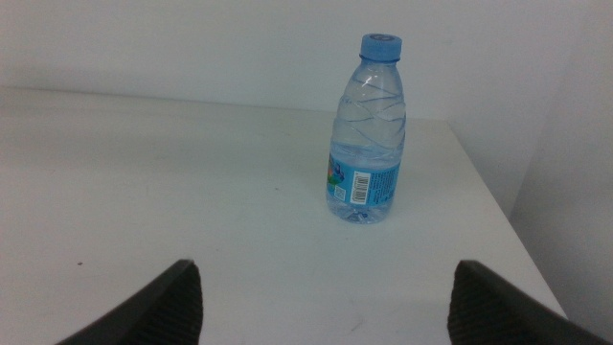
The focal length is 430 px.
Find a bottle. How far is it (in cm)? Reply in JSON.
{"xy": [367, 142], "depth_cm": 37.3}
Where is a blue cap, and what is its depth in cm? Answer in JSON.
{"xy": [381, 44], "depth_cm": 34.7}
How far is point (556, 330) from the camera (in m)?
0.080
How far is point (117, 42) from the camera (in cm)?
59.9
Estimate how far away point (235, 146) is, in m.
0.525
